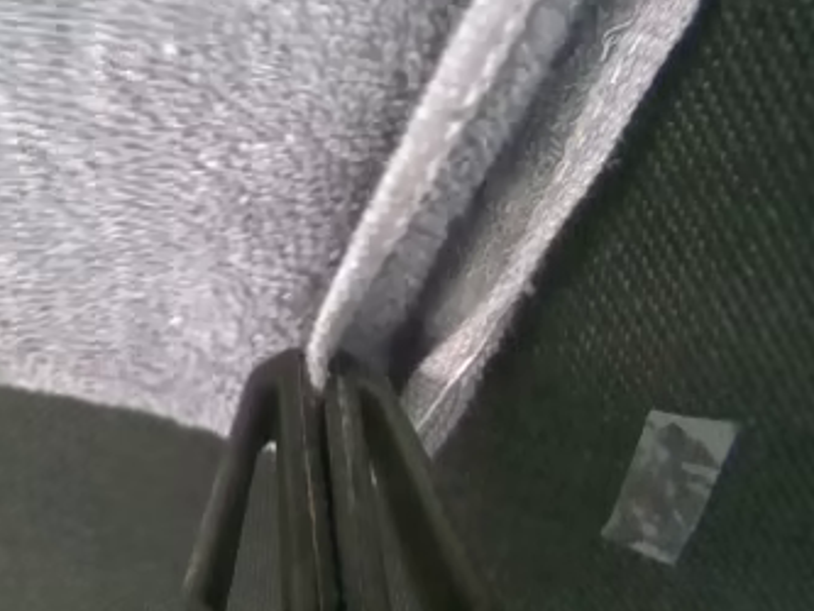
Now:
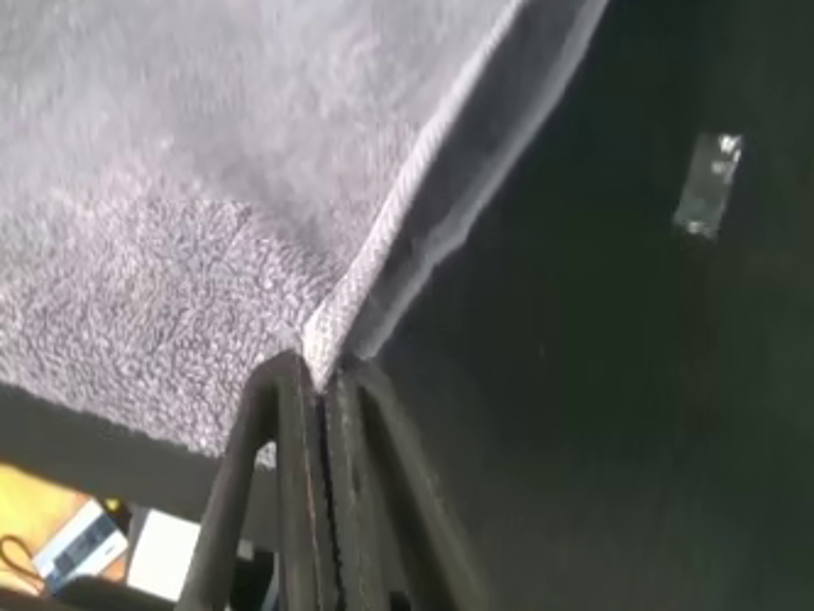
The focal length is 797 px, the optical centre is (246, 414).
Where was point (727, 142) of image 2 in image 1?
[701, 433]
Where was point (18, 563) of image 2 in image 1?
out of view
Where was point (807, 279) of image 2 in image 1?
out of view
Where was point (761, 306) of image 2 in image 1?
out of view
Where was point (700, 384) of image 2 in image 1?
out of view
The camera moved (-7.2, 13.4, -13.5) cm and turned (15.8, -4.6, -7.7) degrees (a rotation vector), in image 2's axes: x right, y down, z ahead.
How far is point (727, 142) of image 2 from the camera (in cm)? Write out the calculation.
In image 1: (701, 433)
Lens distortion: small
Corrected for the turn = (701, 433) rotated by (-15.8, 4.6, 7.7) degrees = (798, 741)
Parallax in y = 741 - 142 = 599 px
Pixels from centre = 741 - 414 = 327 px
Depth = (focal length · move down - pixels from centre · move ahead) / parallax = (797 · 13.4 - 327 · (-13.5)) / 599 = (10679.8 - (-4414.5)) / 599 = 15094.3 / 599 = 25.2 cm
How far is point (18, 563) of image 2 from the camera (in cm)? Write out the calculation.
In image 1: out of view, so can't triangulate
Estimated depth ≈ 145.3 cm
